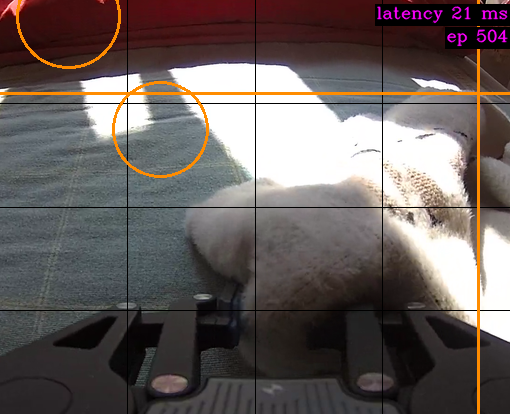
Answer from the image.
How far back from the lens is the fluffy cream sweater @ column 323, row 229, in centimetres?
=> 12.1
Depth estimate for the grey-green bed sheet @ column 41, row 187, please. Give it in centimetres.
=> 28.9
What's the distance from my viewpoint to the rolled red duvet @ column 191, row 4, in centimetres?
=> 54.7
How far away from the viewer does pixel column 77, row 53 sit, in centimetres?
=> 52.9
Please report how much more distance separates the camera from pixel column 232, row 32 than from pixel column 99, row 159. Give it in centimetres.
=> 26.2
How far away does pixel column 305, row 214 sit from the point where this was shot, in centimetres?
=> 13.0
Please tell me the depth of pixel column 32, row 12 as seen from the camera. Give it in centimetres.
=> 48.0
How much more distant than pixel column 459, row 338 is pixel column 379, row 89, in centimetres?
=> 42.9
